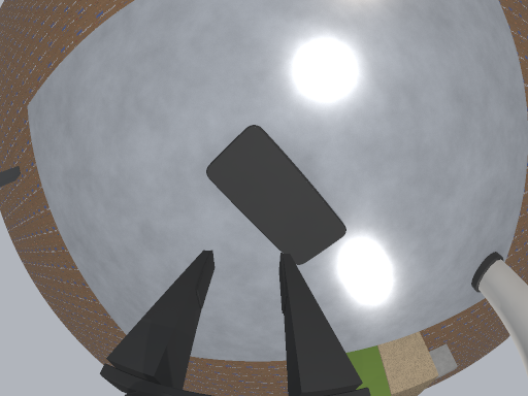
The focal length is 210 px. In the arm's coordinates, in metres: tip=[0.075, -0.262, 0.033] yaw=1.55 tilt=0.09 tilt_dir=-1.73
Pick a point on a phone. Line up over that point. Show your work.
Phone: pixel (275, 195)
Spot straight below the gripper: (261, 206)
Gap right in the picture: about 0.014 m
Gap up in the picture: about 0.013 m
Picture right, in the arm's axes = (cos(yaw), sin(yaw)) = (cos(1.55), sin(1.55)) = (0.021, 1.000)
Picture up, in the arm's axes = (-sin(yaw), cos(yaw)) = (-1.000, 0.021)
Move = gap right * picture right + gap up * picture up = 0.014 * (0.021, 1.000) + 0.013 * (-1.000, 0.021) = (-0.013, 0.014) m
Goal = tip + move = (0.075, -0.262) + (-0.013, 0.014) = (0.062, -0.248) m
Distance to move = sqrt((-0.013)^2 + 0.014^2) = 0.019 m
Lined up to begin with (within 0.02 m)? 0.019 < 0.02, so yes
